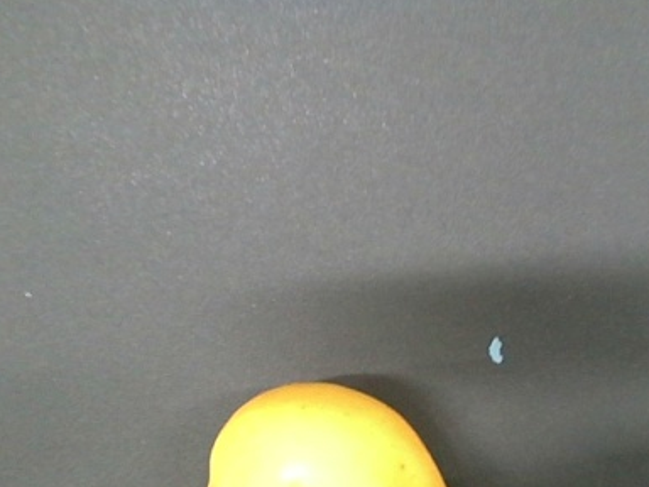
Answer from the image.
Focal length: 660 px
depth at the spot at (70,300) ... 18.4 centimeters
depth at the spot at (88,17) ... 18.0 centimeters
depth at the spot at (499,68) ... 16.6 centimeters
depth at the spot at (475,46) ... 16.7 centimeters
